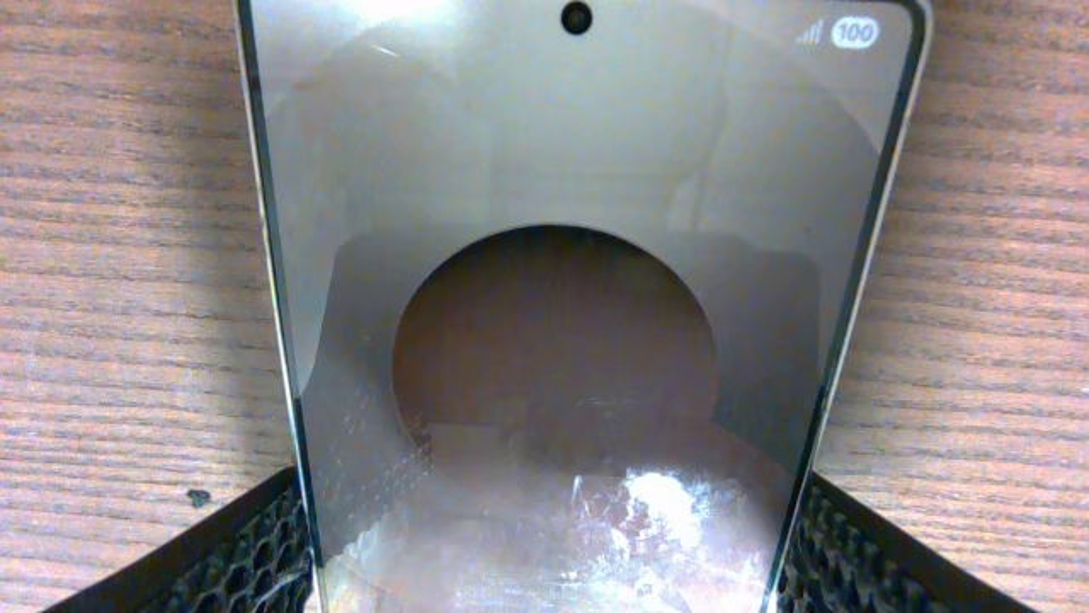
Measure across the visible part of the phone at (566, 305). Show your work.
Actual span ≈ 8.7 cm
Edges: (276, 305), (856, 305)
Span in the image = 856 - 276 = 580 px
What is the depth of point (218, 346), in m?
0.086
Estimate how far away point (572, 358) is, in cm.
8.4
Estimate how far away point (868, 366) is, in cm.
8.7
